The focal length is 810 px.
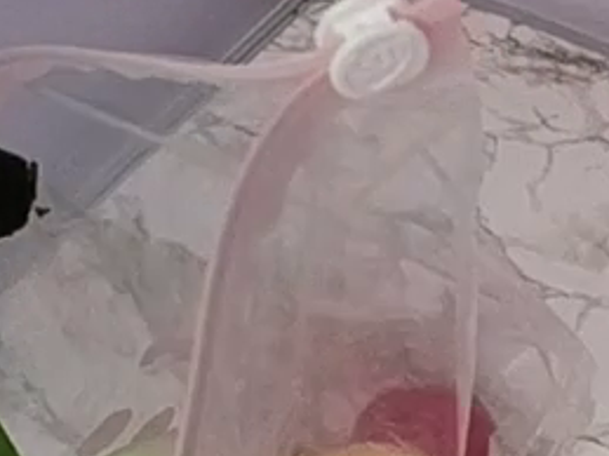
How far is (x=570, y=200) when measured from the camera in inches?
20.75

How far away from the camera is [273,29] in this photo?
0.745 m

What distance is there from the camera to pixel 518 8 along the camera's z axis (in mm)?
652

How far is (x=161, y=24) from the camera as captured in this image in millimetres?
721

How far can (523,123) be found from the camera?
0.577m

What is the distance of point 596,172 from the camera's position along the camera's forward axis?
0.534m

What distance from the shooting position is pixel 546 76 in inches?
23.48

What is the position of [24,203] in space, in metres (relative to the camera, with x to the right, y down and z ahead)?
(-0.060, -0.005, 0.167)

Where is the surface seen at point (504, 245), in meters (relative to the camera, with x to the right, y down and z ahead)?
(0.131, 0.011, 0.523)

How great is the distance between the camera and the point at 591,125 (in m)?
0.557

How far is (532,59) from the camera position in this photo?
61.0 cm

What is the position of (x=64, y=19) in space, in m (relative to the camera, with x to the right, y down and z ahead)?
(-0.198, -0.177, 0.649)
